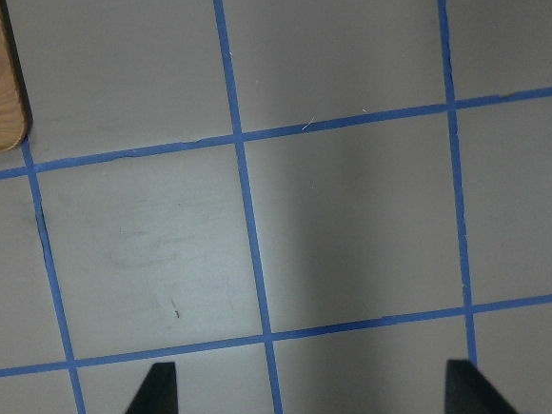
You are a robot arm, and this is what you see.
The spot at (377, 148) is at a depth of 50 centimetres.
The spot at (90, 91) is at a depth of 49 centimetres.
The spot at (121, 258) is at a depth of 52 centimetres.
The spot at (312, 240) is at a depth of 51 centimetres.
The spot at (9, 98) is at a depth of 49 centimetres.
